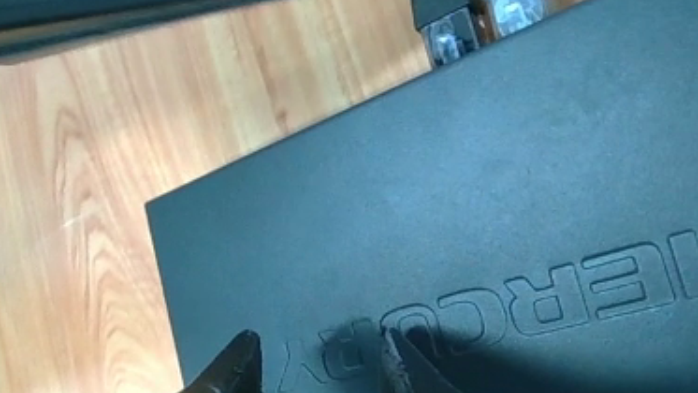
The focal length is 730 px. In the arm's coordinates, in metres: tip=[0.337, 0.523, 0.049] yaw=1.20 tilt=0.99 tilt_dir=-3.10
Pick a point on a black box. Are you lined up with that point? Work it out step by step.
Black box: pixel (657, 201)
Going straight down, the gripper lands at: (338, 344)
Offset right in the picture ≈ 0.063 m
Offset up in the picture ≈ 0.028 m
Picture right, in the arm's axes = (cos(yaw), sin(yaw)) = (cos(1.20), sin(1.20)) = (0.362, 0.932)
Picture up, in the arm's axes = (-sin(yaw), cos(yaw)) = (-0.932, 0.362)
Move = offset right × picture right + offset up × picture up = 0.063 × (0.362, 0.932) + 0.028 × (-0.932, 0.362) = (-0.003, 0.069) m
New position = tip + move = (0.337, 0.523) + (-0.003, 0.069) = (0.334, 0.592) m
Distance to move = √((-0.003)² + 0.069²) = 0.069 m
Lined up (within 0.02 m)? 0.069 ≥ 0.02, so no
